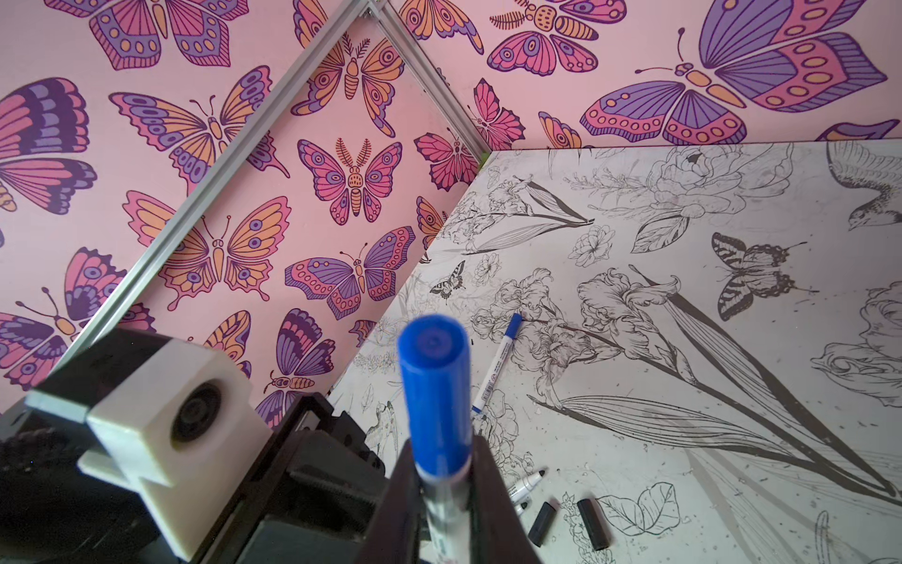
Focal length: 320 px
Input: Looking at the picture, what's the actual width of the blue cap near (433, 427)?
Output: 0.011 m.
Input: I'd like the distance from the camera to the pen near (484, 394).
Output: 0.421 m.
